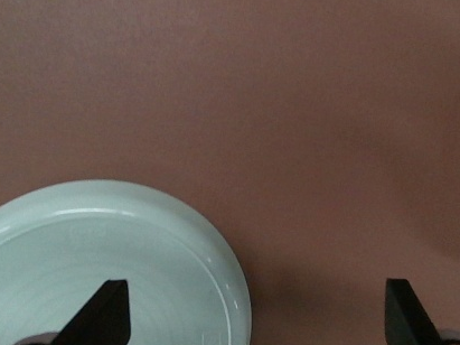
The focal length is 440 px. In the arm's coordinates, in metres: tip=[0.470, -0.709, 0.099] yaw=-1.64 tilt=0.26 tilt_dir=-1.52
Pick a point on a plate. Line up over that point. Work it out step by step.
Plate: at (13, 279)
Spot straight below the gripper: (223, 217)
Gap right in the picture ≈ -0.112 m
Gap up in the picture ≈ -0.019 m
Picture right, in the arm's axes = (cos(yaw), sin(yaw)) = (cos(-1.64), sin(-1.64)) = (-0.069, -0.998)
Picture up, in the arm's axes = (-sin(yaw), cos(yaw)) = (0.998, -0.069)
Move = gap right × picture right + gap up × picture up = -0.112 × (-0.069, -0.998) + (-0.019) × (0.998, -0.069) = (-0.011, 0.113) m
Goal = tip + move = (0.470, -0.709) + (-0.011, 0.113) = (0.459, -0.596) m
Length of the move = √((-0.011)² + 0.113²) = 0.114 m
Lined up already (within 0.02 m)? 0.114 ≥ 0.02, so no
